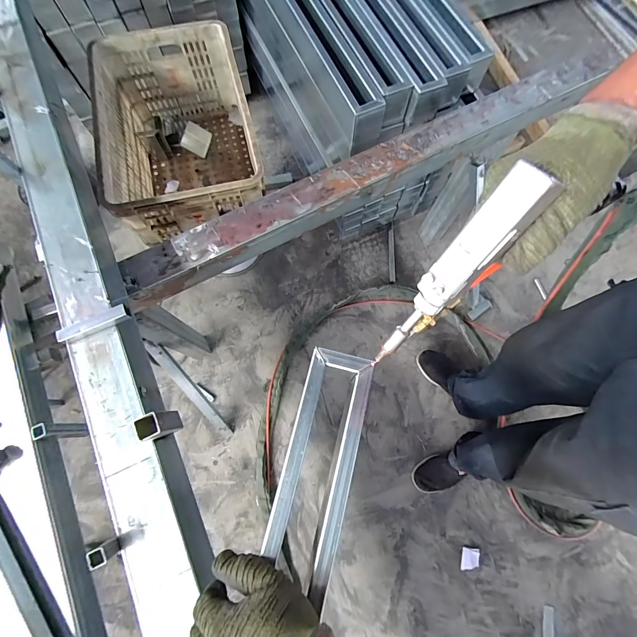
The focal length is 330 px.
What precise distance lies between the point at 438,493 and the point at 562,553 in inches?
16.83

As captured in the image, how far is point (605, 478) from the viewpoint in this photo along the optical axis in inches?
20.14

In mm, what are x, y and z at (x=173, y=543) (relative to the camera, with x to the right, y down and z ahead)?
(-192, 297, 438)

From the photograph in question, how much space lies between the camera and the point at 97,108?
0.76 metres

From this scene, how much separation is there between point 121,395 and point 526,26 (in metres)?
2.48

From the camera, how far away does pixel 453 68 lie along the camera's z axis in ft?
2.63

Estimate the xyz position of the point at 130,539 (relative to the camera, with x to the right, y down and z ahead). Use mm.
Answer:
(-250, 293, 441)

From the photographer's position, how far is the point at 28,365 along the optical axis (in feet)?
1.92

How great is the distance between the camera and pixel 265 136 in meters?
1.55

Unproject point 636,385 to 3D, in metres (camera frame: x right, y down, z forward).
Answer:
(0.451, 0.094, 0.469)

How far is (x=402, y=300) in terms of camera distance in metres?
1.34

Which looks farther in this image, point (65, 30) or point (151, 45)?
point (65, 30)

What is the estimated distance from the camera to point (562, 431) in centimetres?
59.8

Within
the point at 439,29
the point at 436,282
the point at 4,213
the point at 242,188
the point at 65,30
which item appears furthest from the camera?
the point at 4,213

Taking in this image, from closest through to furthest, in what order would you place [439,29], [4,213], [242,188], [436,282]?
[436,282] < [242,188] < [439,29] < [4,213]

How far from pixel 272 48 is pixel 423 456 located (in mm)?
1658

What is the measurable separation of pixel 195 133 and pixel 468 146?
80.1 centimetres

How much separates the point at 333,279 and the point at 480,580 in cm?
113.0

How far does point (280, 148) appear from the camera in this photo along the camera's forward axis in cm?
151.9

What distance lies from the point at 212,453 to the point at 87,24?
1.45 meters

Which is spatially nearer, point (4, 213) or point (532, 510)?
point (532, 510)

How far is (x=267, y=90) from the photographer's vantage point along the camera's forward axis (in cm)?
153.3

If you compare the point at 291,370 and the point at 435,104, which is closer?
the point at 435,104
